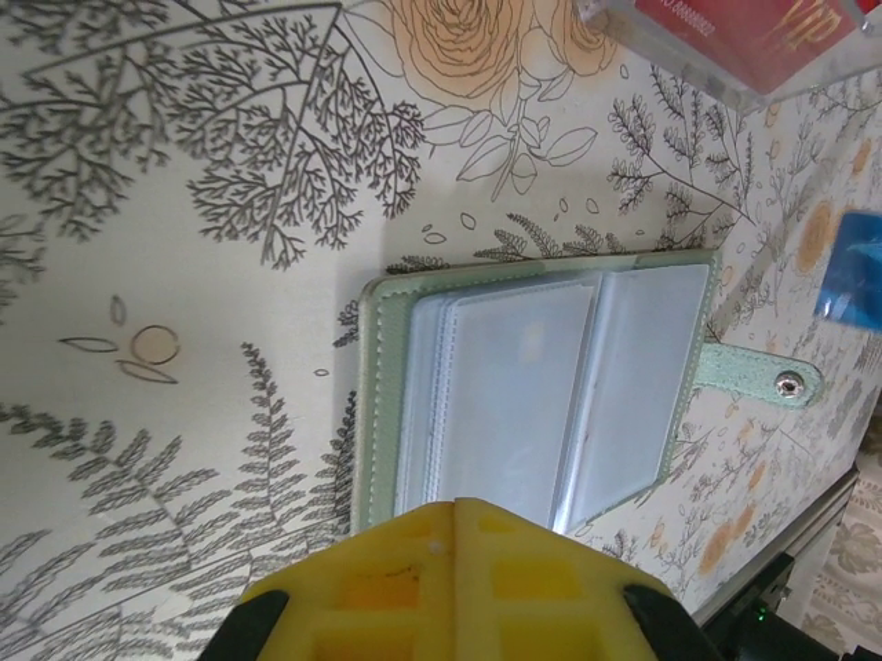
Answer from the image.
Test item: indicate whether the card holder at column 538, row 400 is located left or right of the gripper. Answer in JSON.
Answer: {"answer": "right"}
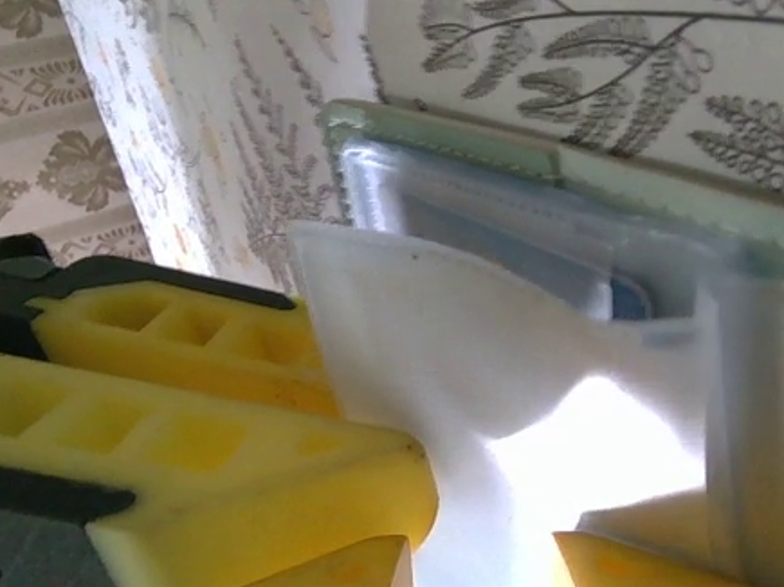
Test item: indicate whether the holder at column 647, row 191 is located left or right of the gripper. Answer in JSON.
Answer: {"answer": "right"}
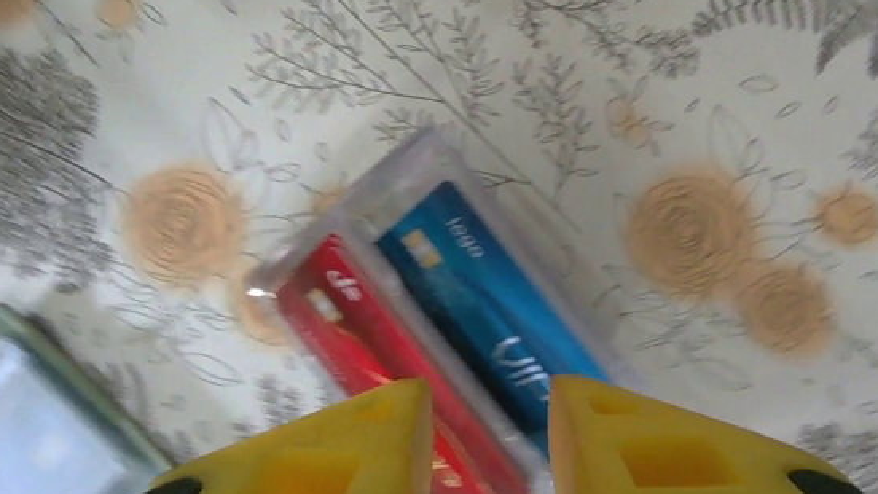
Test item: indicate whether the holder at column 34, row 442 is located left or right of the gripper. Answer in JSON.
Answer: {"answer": "left"}
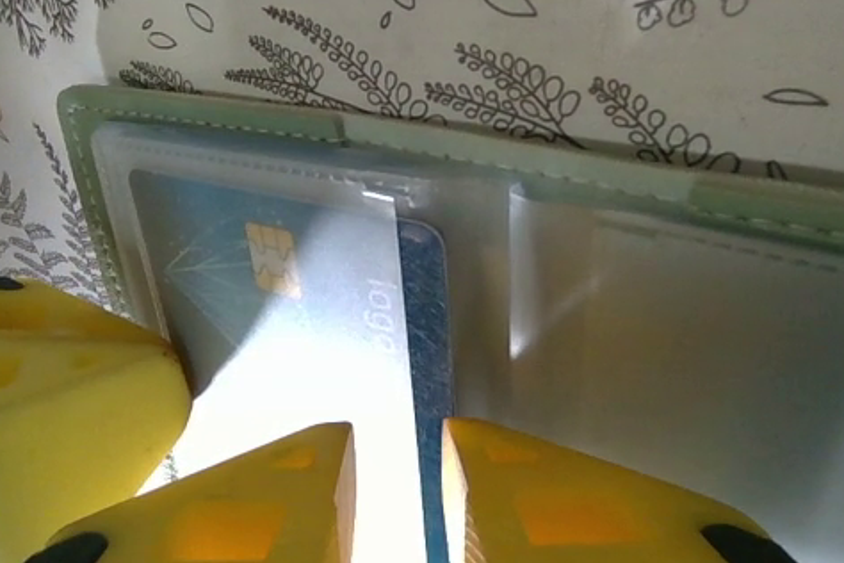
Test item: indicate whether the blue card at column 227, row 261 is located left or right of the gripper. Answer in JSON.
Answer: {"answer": "left"}
